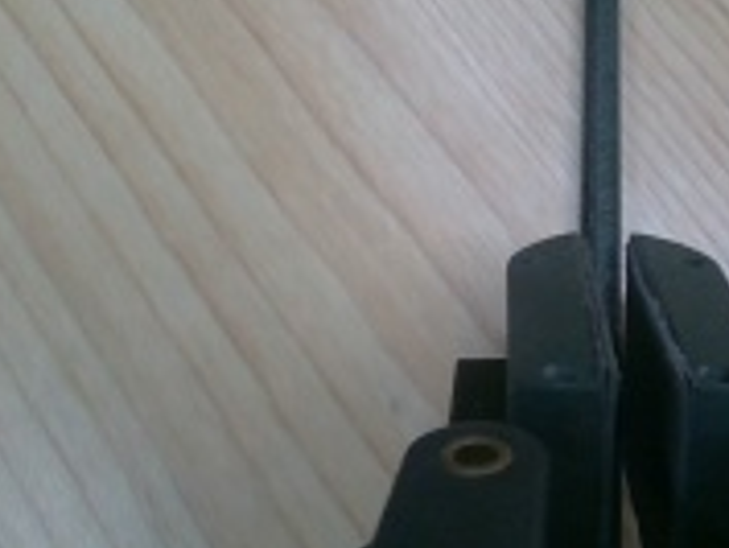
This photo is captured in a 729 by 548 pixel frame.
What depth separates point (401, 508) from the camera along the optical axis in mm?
64

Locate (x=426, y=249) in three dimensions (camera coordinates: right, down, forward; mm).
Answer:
(8, -3, 118)

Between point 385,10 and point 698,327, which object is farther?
point 385,10

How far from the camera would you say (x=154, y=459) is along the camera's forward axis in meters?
0.12

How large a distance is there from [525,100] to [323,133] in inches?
1.11

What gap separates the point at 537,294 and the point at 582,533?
23 mm

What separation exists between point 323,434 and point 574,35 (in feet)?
0.21

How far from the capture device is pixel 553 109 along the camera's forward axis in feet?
0.40

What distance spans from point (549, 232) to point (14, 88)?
78 millimetres

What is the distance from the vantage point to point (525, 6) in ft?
0.41

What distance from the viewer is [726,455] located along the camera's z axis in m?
0.07

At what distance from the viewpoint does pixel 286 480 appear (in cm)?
11.3

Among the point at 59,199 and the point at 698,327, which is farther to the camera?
the point at 59,199

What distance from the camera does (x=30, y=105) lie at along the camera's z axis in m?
0.14

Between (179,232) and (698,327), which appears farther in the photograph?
(179,232)

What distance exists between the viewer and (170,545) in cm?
11.3

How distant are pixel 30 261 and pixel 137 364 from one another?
0.02 m

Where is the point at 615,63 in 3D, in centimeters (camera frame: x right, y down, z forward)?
(3.5, -2.9, 12.0)

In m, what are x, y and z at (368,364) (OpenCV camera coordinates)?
(0.001, 0.011, 0.115)

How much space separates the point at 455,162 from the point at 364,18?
2.6 centimetres

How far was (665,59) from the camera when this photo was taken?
0.12 meters
